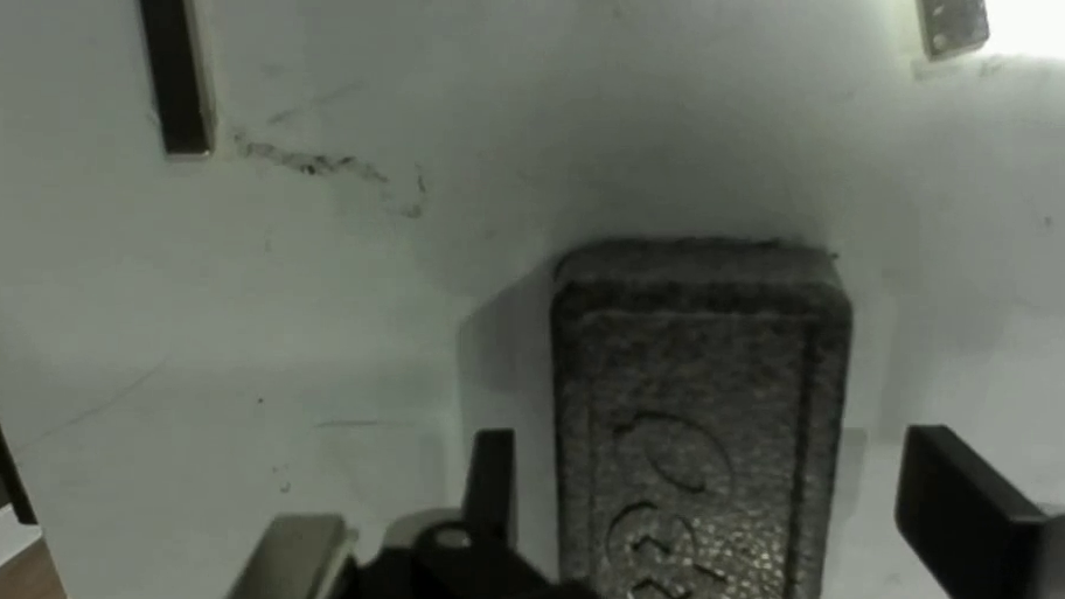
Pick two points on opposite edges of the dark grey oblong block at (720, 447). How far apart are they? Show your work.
Actual size ≈ 5.0 cm
Opposite edges: (556, 447), (837, 447)
Size in the image = 837 - 556 = 281 px
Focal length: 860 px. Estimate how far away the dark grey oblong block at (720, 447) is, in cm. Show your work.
Distance from the camera = focal length × actual size / size in the image = 860 × 5.0 / 281 = 15.3 cm
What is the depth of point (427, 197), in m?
0.17
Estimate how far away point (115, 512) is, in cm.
21.7
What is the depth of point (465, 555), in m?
0.11
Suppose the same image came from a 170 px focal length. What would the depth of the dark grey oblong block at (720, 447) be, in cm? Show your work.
Distance from the camera = focal length × actual size / size in the image = 170 × 5.0 / 281 = 3.0 cm
